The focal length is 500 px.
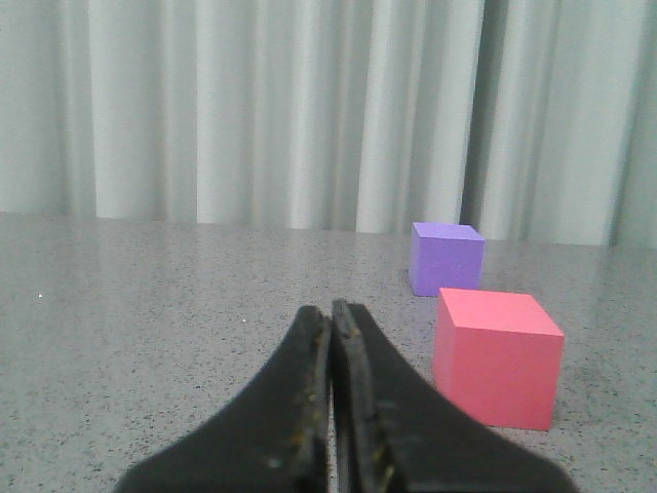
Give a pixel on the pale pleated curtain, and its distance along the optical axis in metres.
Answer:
(258, 114), 0.719 metres

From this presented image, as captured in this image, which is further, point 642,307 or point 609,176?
point 609,176

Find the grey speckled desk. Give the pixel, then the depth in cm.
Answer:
[155, 309], 43.2 cm

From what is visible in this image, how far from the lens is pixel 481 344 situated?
11.26 inches

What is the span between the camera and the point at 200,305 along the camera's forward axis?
44.3 centimetres

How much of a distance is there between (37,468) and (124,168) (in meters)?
0.531

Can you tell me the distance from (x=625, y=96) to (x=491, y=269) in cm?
30.8

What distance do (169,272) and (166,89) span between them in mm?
313

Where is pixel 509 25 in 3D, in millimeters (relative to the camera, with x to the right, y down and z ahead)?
(234, -257, 658)

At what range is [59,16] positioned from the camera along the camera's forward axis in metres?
0.693

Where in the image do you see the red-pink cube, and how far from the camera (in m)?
[495, 355], 0.287 m

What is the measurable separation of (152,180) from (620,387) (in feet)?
2.058

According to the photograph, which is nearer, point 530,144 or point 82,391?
point 82,391

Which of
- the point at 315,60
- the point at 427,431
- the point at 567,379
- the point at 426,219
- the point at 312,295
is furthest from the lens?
the point at 426,219

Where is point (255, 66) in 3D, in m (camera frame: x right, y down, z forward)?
(-0.104, -0.220, 0.705)

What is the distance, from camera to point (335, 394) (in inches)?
4.30

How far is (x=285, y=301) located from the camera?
18.20 inches

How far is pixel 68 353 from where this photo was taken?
35.5cm

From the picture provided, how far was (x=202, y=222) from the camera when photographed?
72.3cm

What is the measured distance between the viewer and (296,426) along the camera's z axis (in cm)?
6.7

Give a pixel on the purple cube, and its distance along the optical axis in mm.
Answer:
(447, 258), 480 mm
